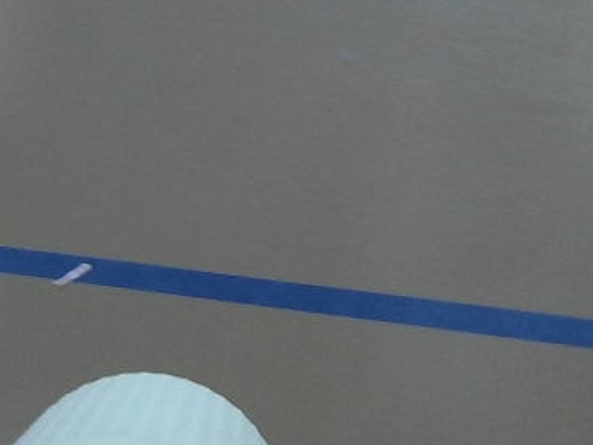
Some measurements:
Input: Distance of point x=456, y=211 from the lens?
a. 51.7 cm
b. 28.7 cm
Output: b. 28.7 cm
Input: For this image, determine the depth of point x=316, y=334.
a. 15.9 cm
b. 28.8 cm
c. 52.2 cm
Output: b. 28.8 cm
Input: Find the depth of point x=297, y=190.
a. 29.0 cm
b. 15.1 cm
Output: a. 29.0 cm
Input: how far is point x=45, y=377 from point x=395, y=101 in real life
a. 5.4 cm
b. 29.0 cm
c. 9.4 cm
d. 16.5 cm
Output: d. 16.5 cm
